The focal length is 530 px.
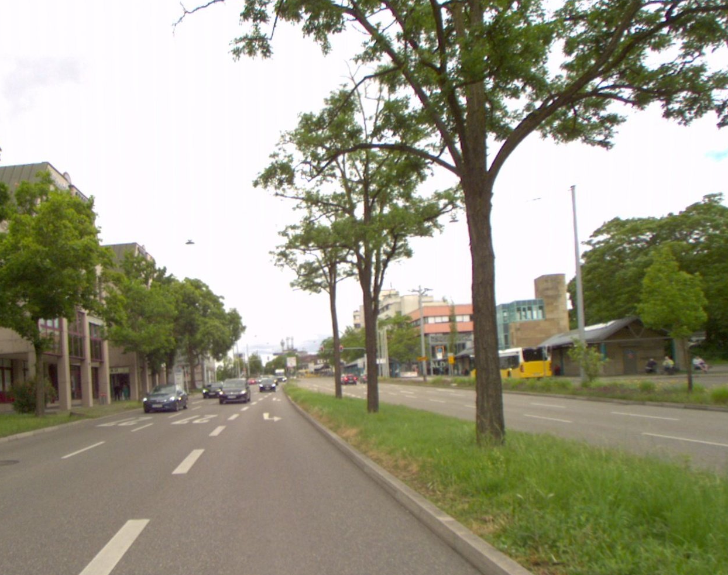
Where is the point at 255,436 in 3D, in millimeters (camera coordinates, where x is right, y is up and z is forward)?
(-3079, -4133, 14278)

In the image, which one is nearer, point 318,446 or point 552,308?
point 318,446

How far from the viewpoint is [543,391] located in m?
31.9

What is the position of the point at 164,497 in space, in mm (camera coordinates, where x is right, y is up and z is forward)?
(-2888, -2993, 6944)

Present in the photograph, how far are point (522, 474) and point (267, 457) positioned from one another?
542 cm

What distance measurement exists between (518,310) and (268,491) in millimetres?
63892

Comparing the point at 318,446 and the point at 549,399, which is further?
the point at 549,399

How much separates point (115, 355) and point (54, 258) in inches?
1197

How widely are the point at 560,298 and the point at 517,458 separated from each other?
63.3 meters

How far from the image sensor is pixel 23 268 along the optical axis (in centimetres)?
1688

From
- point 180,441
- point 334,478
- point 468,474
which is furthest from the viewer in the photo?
point 180,441

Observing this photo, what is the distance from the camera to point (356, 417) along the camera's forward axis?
53.4 feet

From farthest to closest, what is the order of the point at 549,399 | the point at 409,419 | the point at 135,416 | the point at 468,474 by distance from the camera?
1. the point at 549,399
2. the point at 135,416
3. the point at 409,419
4. the point at 468,474

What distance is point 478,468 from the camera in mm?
7307

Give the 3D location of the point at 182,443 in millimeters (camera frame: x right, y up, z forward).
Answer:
(-4855, -4092, 13156)

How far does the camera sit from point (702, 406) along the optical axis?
20783mm

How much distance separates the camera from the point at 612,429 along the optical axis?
50.0 feet

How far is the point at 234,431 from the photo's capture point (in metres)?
15.8

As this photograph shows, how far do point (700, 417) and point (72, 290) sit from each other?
891 inches

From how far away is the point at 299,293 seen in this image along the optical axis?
27349 millimetres

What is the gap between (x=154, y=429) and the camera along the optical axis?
17.0 metres

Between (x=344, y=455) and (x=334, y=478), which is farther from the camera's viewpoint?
(x=344, y=455)

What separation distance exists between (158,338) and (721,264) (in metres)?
39.4
